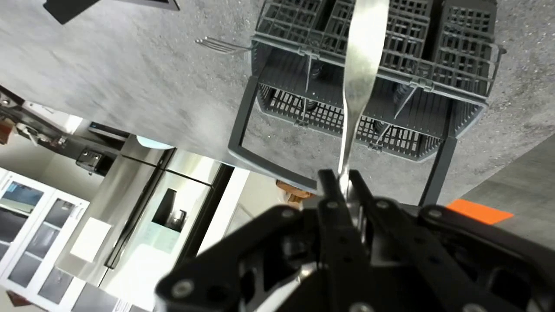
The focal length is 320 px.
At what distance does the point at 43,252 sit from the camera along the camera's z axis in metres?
3.159

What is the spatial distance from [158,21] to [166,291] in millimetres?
566

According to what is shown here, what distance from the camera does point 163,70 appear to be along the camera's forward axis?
2.337ft

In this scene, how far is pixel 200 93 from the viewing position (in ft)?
2.490

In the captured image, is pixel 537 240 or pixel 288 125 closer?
pixel 288 125

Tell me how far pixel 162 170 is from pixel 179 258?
786 millimetres

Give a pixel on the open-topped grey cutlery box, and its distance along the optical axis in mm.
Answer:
(390, 77), 279 mm

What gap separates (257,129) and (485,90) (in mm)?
611

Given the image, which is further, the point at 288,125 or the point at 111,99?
the point at 111,99

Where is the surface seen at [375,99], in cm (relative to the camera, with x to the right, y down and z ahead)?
(10.5, -6.3, 35.1)

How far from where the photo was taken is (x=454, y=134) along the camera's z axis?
325 millimetres

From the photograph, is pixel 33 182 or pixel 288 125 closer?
pixel 288 125

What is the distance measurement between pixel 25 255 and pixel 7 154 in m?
1.140

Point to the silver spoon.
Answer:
(359,87)

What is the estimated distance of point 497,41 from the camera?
34.4 cm

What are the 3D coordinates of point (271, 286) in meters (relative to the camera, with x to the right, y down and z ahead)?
(-0.003, 0.046, 0.113)

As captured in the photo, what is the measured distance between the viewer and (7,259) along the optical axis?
310.9 centimetres

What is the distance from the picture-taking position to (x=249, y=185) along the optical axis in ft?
9.509

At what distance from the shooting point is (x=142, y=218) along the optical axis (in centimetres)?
265.8
